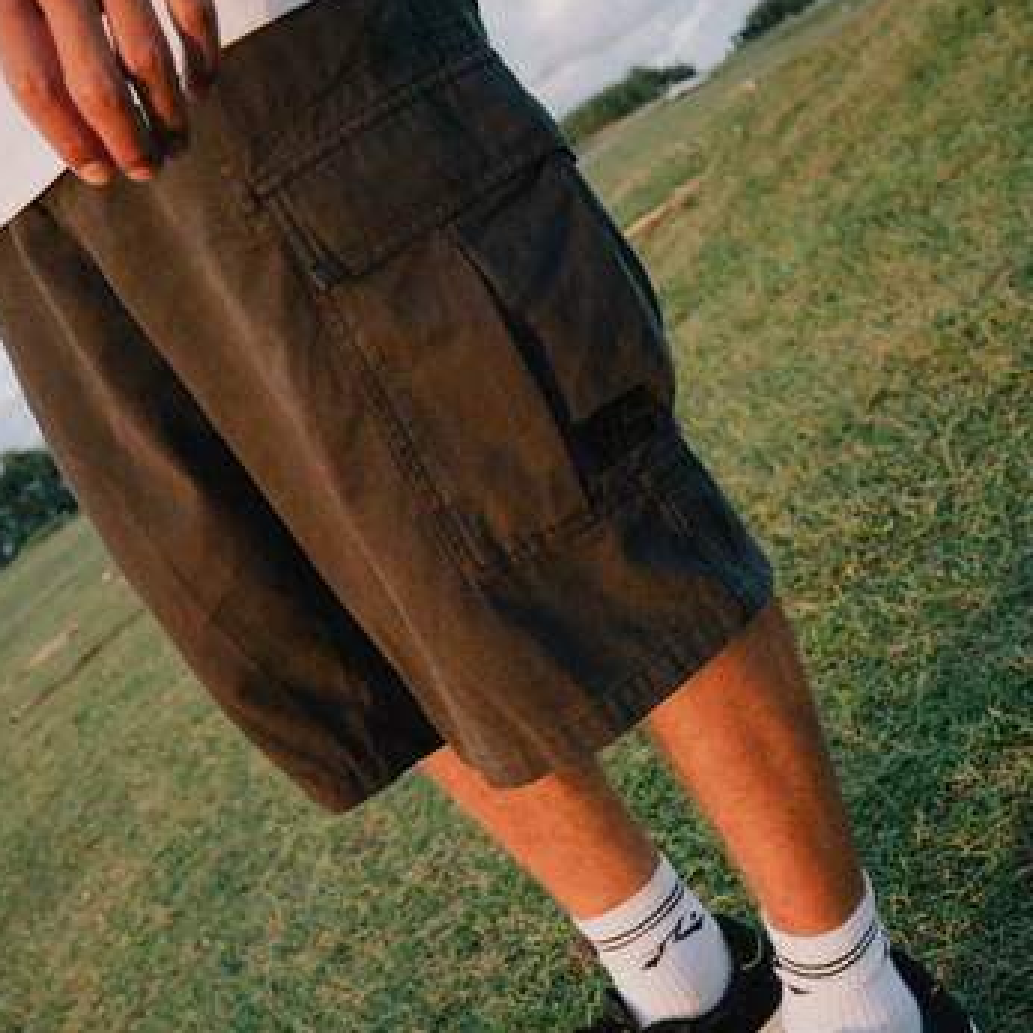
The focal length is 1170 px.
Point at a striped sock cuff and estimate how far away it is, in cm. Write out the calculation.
Position in the image: (834, 950)
Opposite edges: (780, 974), (885, 932)
Apparent span = sqrt((885 - 780)^2 + (974 - 932)^2) = 113 px
Real span ≈ 8.1 cm
Depth = focal length * real span / apparent span = 1170 * 8.1 / 113 = 83.9 cm
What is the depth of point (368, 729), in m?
0.909
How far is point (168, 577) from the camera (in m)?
0.850
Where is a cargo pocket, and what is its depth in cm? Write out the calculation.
Position in the image: (446, 303)
Opposite edges: (398, 94), (512, 565)
Apparent span = sqrt((512 - 398)^2 + (565 - 94)^2) = 485 px
Real span ≈ 28.6 cm
Depth = focal length * real span / apparent span = 1170 * 28.6 / 485 = 69.0 cm
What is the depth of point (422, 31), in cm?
69.4
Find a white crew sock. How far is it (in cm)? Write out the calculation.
Position in the image: (664, 950)
Opposite edges: (631, 897), (700, 1013)
Apparent span = sqrt((700 - 631)^2 + (1013 - 897)^2) = 135 px
Real span ≈ 11.0 cm
Depth = focal length * real span / apparent span = 1170 * 11.0 / 135 = 95.3 cm
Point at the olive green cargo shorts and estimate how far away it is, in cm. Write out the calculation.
Position in the image: (380, 407)
Opposite edges: (225, 67), (571, 759)
Apparent span = sqrt((571 - 225)^2 + (759 - 67)^2) = 774 px
Real span ≈ 47.9 cm
Depth = focal length * real span / apparent span = 1170 * 47.9 / 774 = 72.4 cm
